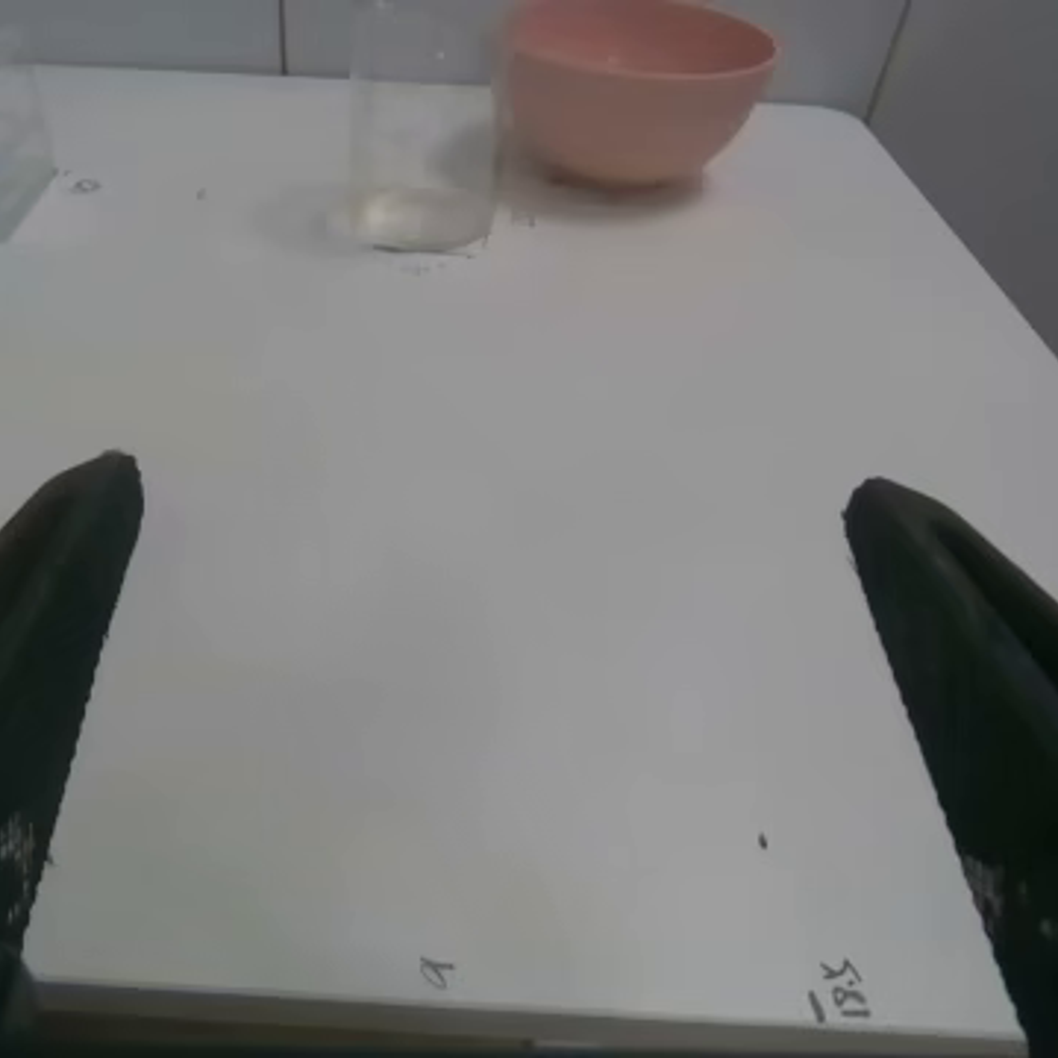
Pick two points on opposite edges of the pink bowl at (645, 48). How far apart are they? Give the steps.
Physical span ≈ 12.4 cm
Opposite edges: (509, 94), (759, 94)
Span in pixels = 759 − 509 = 250 px
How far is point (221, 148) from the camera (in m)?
0.552
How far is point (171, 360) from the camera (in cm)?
39.1
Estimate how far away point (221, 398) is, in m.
0.373
